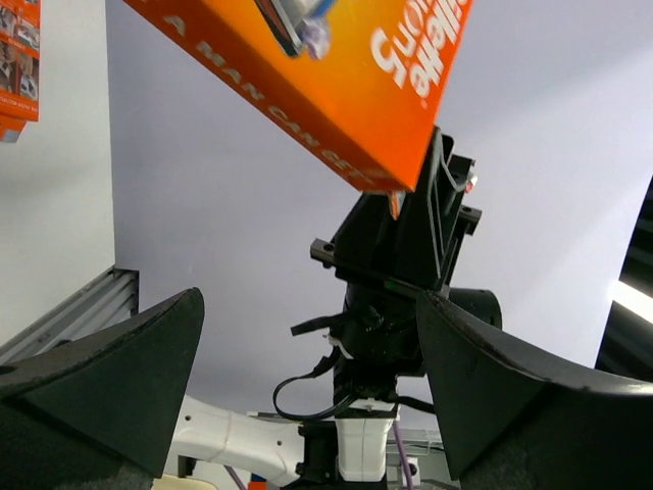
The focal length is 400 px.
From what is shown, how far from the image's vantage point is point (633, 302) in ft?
3.840

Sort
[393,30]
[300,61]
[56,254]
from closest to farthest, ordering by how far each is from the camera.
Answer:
[300,61] < [393,30] < [56,254]

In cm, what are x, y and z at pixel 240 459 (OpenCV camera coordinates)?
(-9.8, 24.4, 46.4)

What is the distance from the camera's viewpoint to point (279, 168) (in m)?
0.677

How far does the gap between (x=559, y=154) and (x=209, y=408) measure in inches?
27.21

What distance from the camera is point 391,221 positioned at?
19.5 cm

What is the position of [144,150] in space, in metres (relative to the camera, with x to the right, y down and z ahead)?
(-0.297, -0.164, 0.659)

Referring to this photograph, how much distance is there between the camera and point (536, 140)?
68.8cm

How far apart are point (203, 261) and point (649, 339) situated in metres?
2.123

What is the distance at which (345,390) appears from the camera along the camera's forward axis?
33.2 cm

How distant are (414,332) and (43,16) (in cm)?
49.1

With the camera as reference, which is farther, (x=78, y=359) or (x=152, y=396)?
(x=152, y=396)

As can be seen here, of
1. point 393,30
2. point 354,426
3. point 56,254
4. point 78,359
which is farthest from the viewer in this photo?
point 56,254

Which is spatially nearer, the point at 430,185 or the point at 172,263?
the point at 430,185

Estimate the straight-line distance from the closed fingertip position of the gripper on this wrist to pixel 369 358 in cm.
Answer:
17.4

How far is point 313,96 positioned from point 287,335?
0.705 metres

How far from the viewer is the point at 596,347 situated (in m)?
0.834

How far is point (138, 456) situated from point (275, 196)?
2.007 ft

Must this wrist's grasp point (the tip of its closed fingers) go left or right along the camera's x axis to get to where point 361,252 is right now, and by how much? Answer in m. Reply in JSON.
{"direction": "right", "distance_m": 0.024}

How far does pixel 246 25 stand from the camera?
0.092 metres

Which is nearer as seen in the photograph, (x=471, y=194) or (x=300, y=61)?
(x=300, y=61)

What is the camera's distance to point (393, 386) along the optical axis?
32.3 cm

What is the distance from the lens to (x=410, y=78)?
0.133 m

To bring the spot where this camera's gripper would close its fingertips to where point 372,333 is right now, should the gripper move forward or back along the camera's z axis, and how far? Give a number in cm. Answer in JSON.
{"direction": "forward", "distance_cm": 13.5}

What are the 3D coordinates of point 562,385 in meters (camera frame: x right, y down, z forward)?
(0.038, 0.022, 0.063)

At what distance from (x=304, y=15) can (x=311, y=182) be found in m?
0.585

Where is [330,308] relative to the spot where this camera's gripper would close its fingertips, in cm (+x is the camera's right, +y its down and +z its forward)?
(1.6, 9.5, 61.2)
